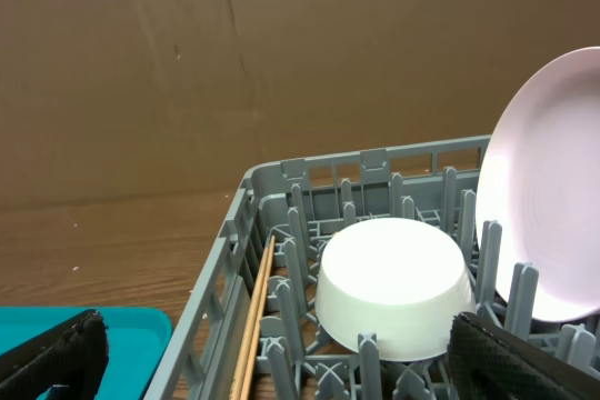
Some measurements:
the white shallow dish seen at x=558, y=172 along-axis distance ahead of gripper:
17.6 centimeters.
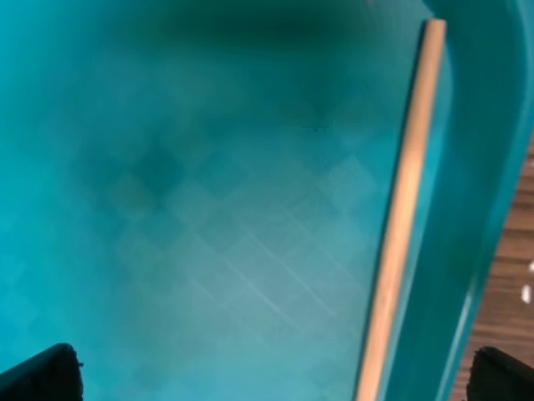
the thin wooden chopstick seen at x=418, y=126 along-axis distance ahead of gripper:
3.7 centimeters.
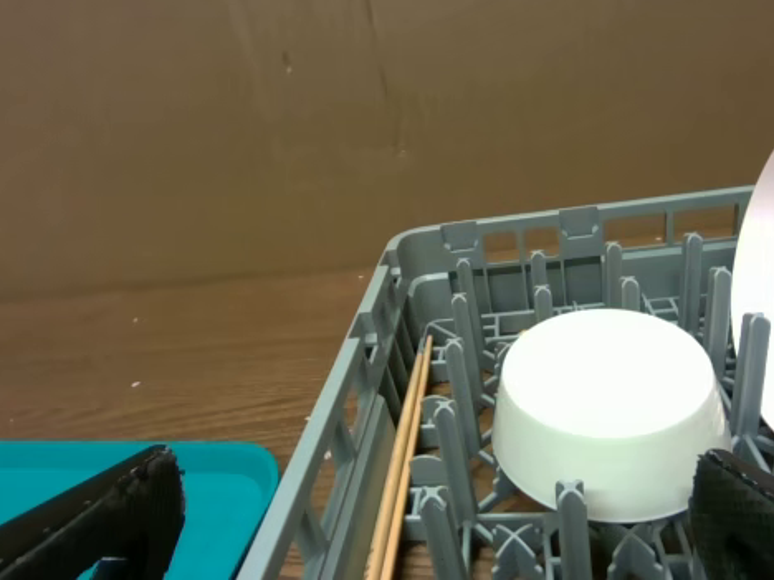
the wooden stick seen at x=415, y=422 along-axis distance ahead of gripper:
21.2 centimeters.
